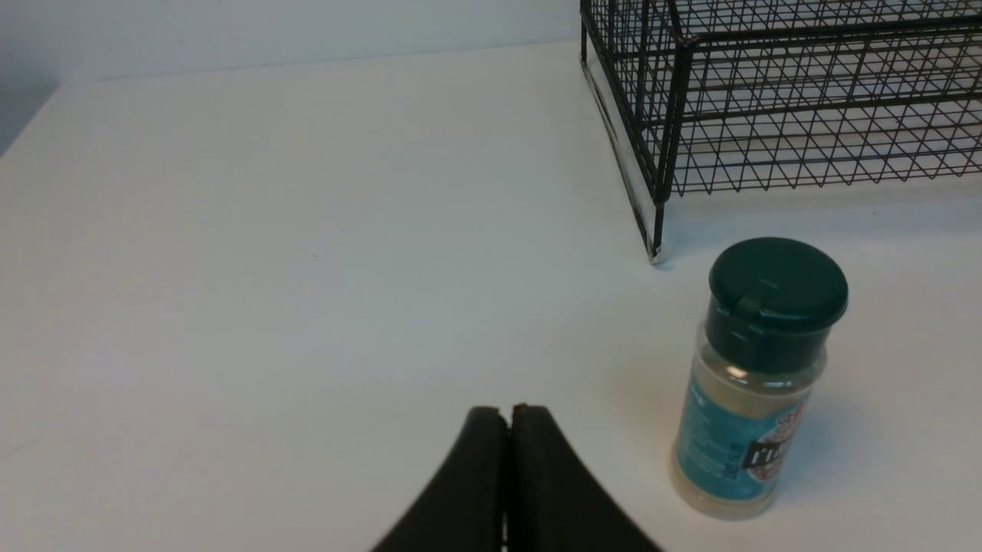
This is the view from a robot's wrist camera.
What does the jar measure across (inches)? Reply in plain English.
I'd estimate 1.4 inches.
